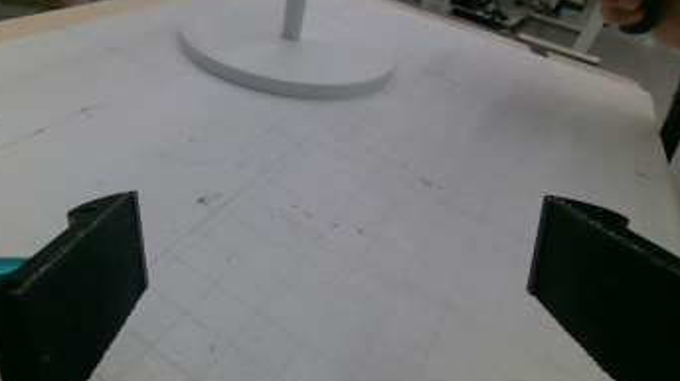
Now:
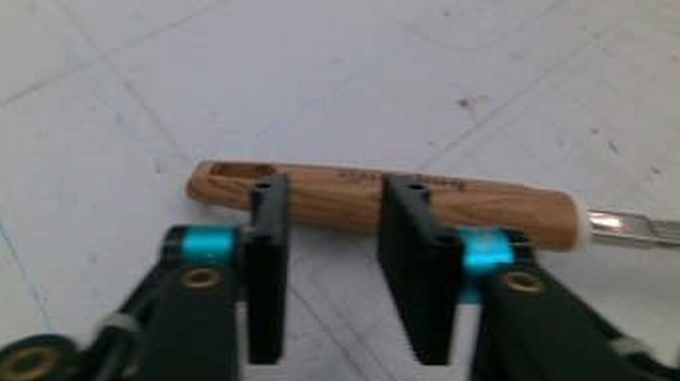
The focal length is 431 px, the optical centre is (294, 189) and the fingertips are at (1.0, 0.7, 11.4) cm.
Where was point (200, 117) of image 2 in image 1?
out of view
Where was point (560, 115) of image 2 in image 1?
[271, 199]
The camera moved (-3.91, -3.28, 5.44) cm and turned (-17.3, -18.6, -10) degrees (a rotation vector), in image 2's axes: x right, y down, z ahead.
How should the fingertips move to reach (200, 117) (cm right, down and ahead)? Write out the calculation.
Same point in image 1: out of view, so can't triangulate
Depth by eye: about 17.3 cm
Right of the camera = (x - centre x) * depth / focal length = (200 - 294) * 17.3 / 431 = -3.8 cm
Down from the camera = (y - centre y) * depth / focal length = (117 - 189) * 17.3 / 431 = -2.9 cm
Offset = (right, down, depth) - fingertips = (-3.8, -2.9, 17.3) - (1.0, 0.7, 11.4) = (-4.8, -3.6, 5.9) cm
Between the fingers? no
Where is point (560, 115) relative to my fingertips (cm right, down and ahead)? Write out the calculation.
Same point in image 1: (271, 199)
Lens distortion: small
Corrected for the turn = (271, 199) rotated by (17.3, 18.6, 10) degrees = (427, 71)
Disparity in x = 427 - 560 = -133 px
Pixels from centre = 427 - 294 = 133 px
Depth = (focal length * move right - pixels from centre * move ahead) / disparity = (431 * (-3.91) - 133 * 5.44) / (-133) = (-1685.21 - 723.52) / (-133) = -2408.73 / (-133) = 18.1 cm
Right of the camera: about 11.3 cm
Down from the camera: about -3.2 cm
Offset = (right, down, depth) - fingertips = (11.3, -3.2, 18.1) - (1.0, 0.7, 11.4) = (10.3, -3.9, 6.7) cm
Between the fingers? no
